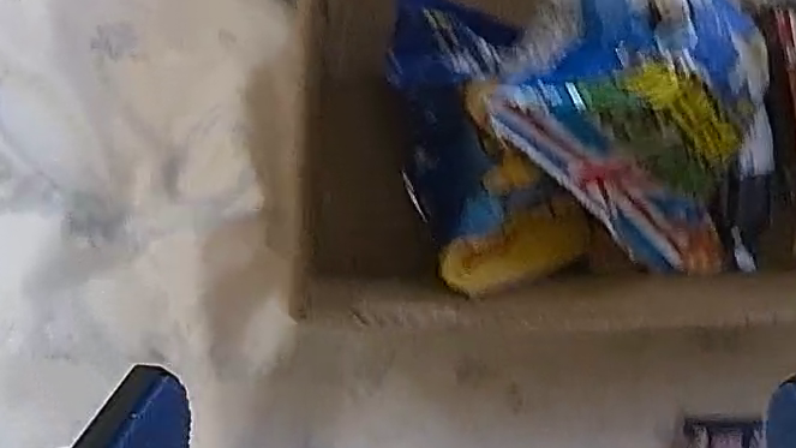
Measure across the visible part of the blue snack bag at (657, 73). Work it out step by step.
Physical span ≈ 7.6 cm
Endpoints: (538, 12), (754, 124)
Span in the image = √((754 - 538)² + (124 - 12)²) = 243 px
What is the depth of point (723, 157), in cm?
22.3
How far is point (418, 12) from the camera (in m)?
0.228
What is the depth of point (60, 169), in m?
0.255
